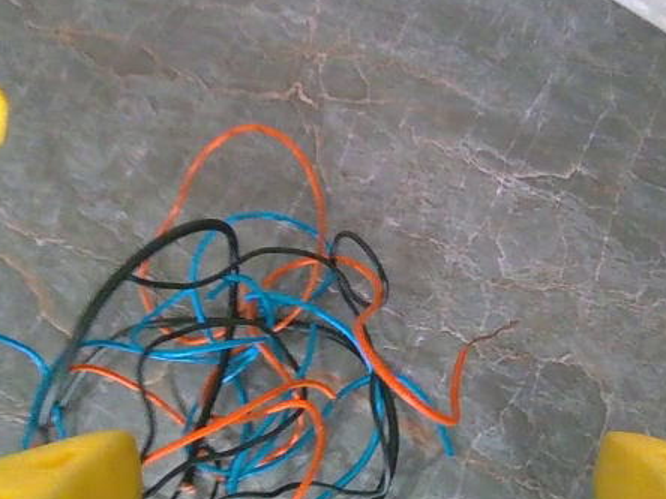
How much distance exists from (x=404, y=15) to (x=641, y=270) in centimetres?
12.3

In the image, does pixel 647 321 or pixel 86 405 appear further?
pixel 86 405

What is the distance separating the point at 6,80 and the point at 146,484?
7.64 inches

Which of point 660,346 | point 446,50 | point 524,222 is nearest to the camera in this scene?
point 660,346

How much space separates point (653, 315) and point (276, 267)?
0.396ft

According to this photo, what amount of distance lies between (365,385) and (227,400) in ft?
0.160

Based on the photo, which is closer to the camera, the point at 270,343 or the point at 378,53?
the point at 270,343

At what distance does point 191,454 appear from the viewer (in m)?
0.195

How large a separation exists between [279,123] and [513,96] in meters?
0.086

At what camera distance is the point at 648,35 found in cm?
18.4

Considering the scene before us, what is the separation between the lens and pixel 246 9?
0.785 ft

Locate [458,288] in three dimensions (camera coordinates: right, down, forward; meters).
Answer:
(0.040, 0.012, 0.185)

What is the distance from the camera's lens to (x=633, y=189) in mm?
174

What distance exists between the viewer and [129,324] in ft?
0.726

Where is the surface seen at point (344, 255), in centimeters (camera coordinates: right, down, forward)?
(0.4, 0.2, 20.0)

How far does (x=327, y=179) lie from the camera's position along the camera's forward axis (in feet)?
0.685

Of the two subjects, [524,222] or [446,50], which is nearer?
[524,222]

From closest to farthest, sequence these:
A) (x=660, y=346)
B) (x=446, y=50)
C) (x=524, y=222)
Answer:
(x=660, y=346) < (x=524, y=222) < (x=446, y=50)

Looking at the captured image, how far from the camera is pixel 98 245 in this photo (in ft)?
0.771

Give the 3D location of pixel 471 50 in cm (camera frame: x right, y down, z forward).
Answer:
(4.9, -7.0, 20.2)

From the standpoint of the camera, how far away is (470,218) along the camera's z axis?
189 millimetres

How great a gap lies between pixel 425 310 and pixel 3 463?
5.08 inches

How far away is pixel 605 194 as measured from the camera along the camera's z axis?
17.6 centimetres
